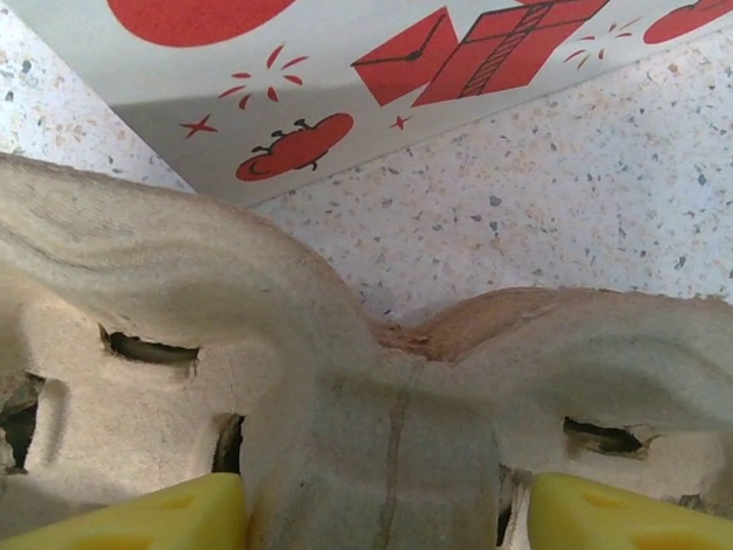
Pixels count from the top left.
Operator: Depth estimate for point 585,200, please.
Robot: 7.6 inches.
Operator: How far from the camera would you say point 327,125 is?
Robot: 6.0 inches.
Operator: How far does the camera sit from point 642,268?
Robot: 7.5 inches.
Operator: Point 369,15 vs point 632,531: is the first one farther from the camera? (Y/N)
Robot: Y.
Operator: Point 278,517 — depth?
Robot: 3.2 inches.
Operator: Tell me the distance from the viewpoint to point 494,397.
Robot: 3.4 inches.
Operator: how far apart point 585,200 and point 369,15
Robot: 4.6 inches.
